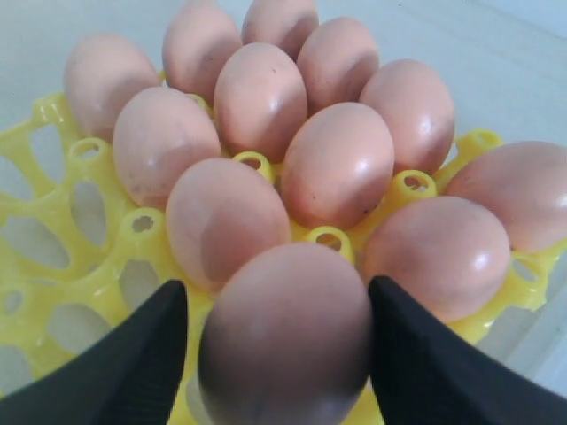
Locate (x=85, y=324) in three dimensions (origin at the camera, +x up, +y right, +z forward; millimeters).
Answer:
(-51, -77, 172)

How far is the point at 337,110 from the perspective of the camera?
0.569 feet

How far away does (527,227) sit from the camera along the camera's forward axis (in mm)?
169

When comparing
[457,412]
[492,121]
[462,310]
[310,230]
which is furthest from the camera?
[492,121]

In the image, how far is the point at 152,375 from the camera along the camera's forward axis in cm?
8.1

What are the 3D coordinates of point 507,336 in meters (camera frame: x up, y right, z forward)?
(-0.062, 0.098, 0.192)

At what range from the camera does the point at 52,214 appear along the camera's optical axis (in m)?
0.19

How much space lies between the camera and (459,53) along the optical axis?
0.33 meters

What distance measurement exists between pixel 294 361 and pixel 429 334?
2.8 centimetres

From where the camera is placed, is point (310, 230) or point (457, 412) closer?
point (457, 412)

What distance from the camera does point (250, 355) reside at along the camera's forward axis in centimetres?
8.6

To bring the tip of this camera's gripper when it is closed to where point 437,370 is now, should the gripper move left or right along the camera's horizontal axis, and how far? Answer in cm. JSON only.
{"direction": "right", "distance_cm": 2.7}

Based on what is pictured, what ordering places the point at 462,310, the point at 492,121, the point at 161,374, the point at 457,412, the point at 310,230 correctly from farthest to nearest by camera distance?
1. the point at 492,121
2. the point at 310,230
3. the point at 462,310
4. the point at 161,374
5. the point at 457,412

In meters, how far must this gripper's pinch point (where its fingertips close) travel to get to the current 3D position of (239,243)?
0.03

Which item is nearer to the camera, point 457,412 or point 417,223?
point 457,412

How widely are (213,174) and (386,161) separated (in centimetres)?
6.9

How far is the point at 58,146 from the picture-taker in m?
0.23

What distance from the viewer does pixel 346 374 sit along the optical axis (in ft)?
0.30

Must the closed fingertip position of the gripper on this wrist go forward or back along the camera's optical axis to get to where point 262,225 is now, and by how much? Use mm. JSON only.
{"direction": "forward", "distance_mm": 31}

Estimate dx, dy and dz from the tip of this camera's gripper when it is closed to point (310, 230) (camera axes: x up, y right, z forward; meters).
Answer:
(0.016, 0.013, 0.063)

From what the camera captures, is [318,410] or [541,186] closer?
[318,410]

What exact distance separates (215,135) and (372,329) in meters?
0.11

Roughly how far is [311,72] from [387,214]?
8.3cm

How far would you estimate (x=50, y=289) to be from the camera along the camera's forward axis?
0.16 metres

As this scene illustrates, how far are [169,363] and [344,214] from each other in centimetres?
10.0

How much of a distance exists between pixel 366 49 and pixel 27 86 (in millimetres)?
226

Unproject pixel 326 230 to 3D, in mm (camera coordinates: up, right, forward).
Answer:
(-14, 17, 167)
